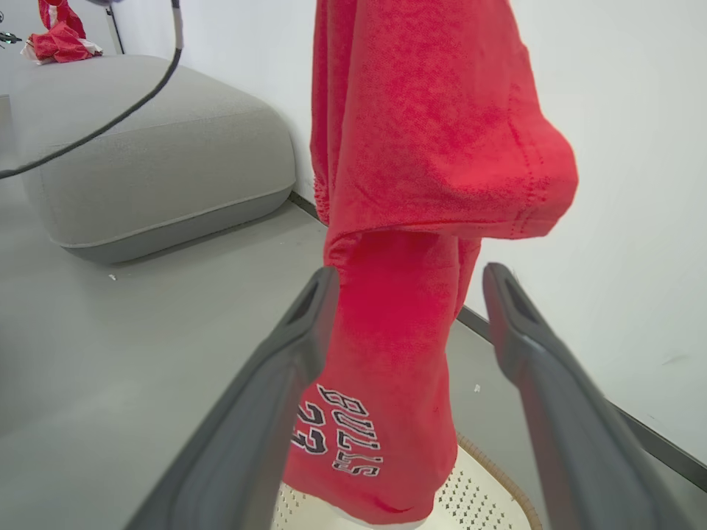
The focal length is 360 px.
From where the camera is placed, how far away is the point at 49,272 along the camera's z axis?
0.753 m

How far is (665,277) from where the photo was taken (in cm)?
41.1

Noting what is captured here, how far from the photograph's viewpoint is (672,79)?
0.349 meters

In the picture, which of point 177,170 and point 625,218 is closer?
point 625,218

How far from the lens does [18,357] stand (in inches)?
23.09

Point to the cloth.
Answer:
(427,148)

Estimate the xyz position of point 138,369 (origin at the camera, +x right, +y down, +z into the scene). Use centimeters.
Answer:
(-32.4, 15.8, 57.6)

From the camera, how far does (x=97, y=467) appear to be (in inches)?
17.88

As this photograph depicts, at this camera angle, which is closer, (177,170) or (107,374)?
(107,374)

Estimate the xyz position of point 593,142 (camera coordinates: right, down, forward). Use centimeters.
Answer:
(31.2, -16.0, 43.8)

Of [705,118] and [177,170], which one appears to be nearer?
[705,118]

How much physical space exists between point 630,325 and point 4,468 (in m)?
0.820

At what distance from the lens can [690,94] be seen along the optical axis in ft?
1.113

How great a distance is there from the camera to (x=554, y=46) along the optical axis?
441 millimetres

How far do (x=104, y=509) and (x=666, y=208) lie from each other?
2.403 ft

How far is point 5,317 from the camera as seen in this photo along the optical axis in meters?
0.648

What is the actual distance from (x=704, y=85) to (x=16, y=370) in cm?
96.3

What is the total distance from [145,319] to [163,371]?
135mm
